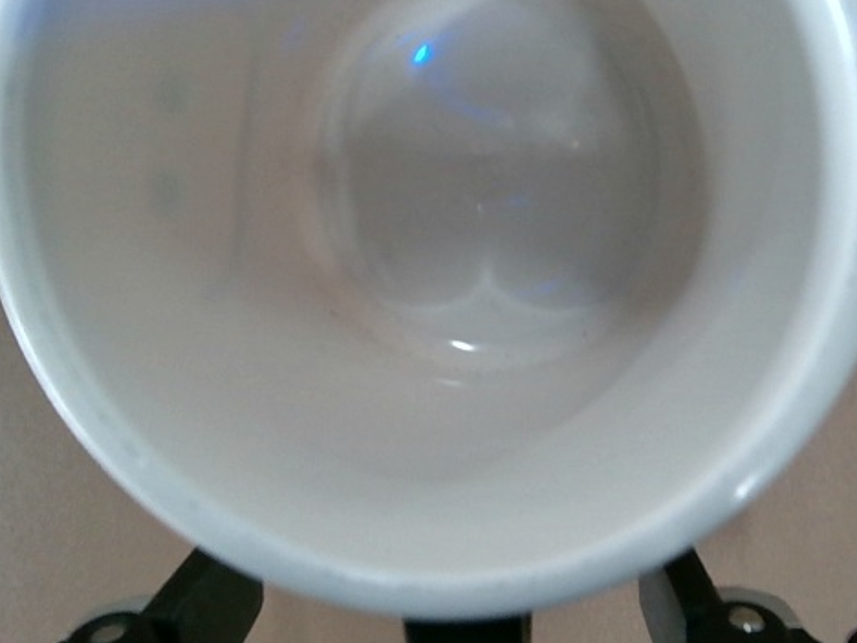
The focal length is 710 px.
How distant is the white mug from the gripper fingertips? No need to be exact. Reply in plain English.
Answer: The fingertips are 8 centimetres from the white mug.
